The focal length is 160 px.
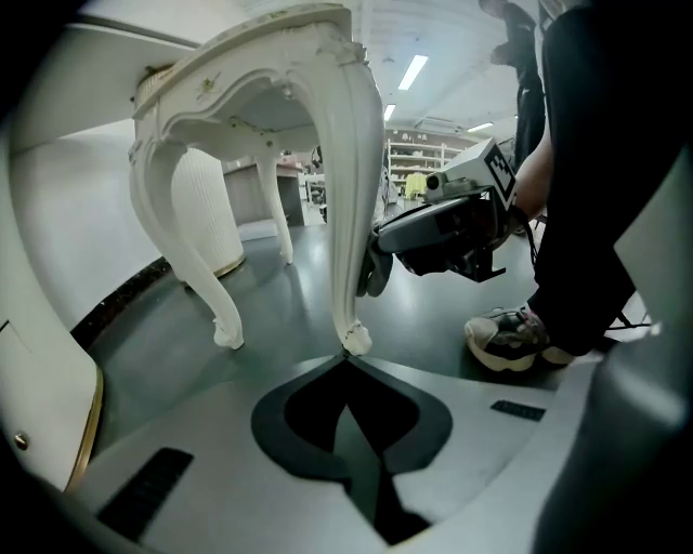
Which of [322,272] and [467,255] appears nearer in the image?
[467,255]

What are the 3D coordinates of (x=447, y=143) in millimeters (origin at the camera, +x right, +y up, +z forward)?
(3241, 4222, 3818)

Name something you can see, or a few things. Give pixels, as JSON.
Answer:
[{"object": "seat", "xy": [266, 61]}]

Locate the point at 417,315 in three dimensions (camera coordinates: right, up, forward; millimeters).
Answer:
(142, -78, 303)

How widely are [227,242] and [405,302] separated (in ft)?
1.93

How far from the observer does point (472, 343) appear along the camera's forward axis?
0.648ft

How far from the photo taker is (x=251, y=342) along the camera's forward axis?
0.28 meters

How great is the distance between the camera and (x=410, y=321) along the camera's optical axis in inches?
11.48

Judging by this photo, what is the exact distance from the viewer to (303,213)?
1690 mm

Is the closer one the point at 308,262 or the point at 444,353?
the point at 444,353

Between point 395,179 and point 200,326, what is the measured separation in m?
5.81

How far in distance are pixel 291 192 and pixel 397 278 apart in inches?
61.31

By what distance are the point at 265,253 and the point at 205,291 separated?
0.49 metres

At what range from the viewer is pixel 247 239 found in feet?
2.83

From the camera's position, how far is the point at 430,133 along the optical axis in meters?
3.81

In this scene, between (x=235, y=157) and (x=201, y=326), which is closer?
(x=235, y=157)

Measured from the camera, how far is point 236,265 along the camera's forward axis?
54.5 centimetres

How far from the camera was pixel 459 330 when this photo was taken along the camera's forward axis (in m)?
0.26
